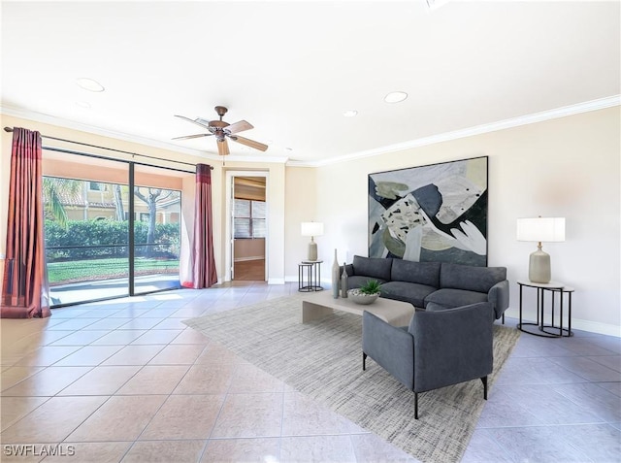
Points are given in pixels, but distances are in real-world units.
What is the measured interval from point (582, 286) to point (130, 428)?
480cm

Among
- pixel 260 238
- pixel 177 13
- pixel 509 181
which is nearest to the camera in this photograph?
pixel 177 13

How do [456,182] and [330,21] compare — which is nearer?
[330,21]

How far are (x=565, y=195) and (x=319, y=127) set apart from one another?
337 cm

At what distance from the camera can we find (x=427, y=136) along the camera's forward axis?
437cm

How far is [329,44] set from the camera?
2186 mm

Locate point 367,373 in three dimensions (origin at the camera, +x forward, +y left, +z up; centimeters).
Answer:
(231, -50, -125)

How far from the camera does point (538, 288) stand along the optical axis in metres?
3.23

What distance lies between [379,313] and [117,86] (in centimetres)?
379

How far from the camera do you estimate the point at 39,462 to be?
4.69ft

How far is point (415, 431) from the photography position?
1.65 metres

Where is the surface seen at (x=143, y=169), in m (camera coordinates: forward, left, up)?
(5.00, 3.19, 1.19)

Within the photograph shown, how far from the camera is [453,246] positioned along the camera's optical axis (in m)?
4.14

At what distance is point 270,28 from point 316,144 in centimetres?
288

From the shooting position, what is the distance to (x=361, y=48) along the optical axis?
2.23 metres

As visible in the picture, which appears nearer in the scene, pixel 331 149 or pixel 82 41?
pixel 82 41

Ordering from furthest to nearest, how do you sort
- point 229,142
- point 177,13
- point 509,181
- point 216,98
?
1. point 229,142
2. point 509,181
3. point 216,98
4. point 177,13

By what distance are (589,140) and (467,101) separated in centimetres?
156

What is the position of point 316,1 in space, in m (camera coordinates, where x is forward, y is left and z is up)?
(1.78, -0.04, 1.56)

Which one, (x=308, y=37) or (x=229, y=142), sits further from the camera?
(x=229, y=142)

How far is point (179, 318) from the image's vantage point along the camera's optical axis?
12.2ft

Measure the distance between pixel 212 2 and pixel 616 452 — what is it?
12.3 feet

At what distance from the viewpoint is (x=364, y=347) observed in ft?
7.59
